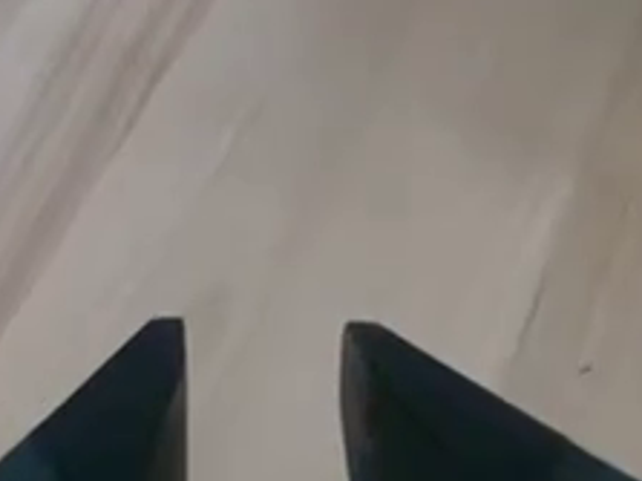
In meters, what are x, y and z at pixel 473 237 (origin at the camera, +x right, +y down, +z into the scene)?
(0.029, -0.001, 0.189)

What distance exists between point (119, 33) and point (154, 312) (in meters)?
0.076

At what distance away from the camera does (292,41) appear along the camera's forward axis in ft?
0.712

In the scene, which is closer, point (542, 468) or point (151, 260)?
point (542, 468)

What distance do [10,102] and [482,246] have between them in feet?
0.369

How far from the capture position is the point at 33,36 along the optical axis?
0.734 ft

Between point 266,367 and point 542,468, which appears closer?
point 542,468

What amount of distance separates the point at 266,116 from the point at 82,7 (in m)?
0.060

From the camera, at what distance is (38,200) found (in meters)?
0.199

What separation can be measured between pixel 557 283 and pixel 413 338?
0.029 m

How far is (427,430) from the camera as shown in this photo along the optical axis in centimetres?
8.5

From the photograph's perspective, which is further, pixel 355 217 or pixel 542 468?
pixel 355 217

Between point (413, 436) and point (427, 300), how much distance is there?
0.305ft

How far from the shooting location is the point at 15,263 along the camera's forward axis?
0.192m

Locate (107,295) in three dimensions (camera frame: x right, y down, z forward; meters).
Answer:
(-0.043, 0.011, 0.187)

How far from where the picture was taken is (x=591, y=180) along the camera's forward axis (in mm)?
193

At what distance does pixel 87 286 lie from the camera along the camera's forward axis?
0.188 metres

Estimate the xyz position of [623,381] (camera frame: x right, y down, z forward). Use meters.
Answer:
(0.052, 0.025, 0.173)

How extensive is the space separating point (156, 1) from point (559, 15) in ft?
0.306

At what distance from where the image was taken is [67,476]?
0.068 metres

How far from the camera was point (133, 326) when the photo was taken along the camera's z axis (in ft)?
0.599
